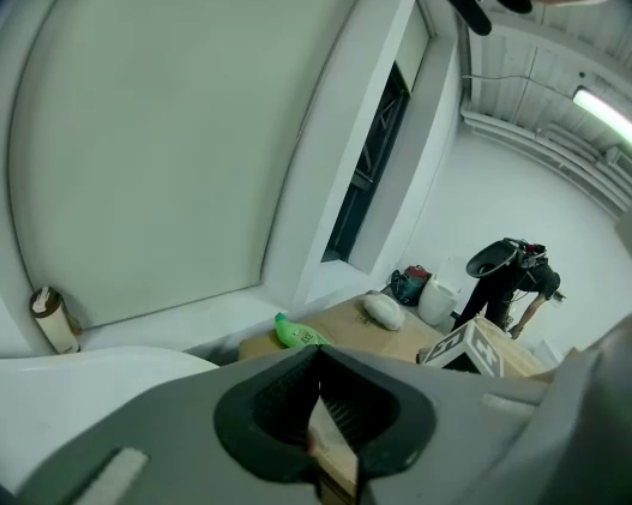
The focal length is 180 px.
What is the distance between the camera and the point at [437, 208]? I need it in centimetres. 220.6 cm.
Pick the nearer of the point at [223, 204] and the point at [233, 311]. The point at [223, 204].
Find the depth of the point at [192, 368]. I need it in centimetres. 32.5 cm.
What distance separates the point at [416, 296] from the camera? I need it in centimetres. 218.7 cm.
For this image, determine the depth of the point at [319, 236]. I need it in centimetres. 63.7 cm.
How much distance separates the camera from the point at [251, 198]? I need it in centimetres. 56.5 cm.
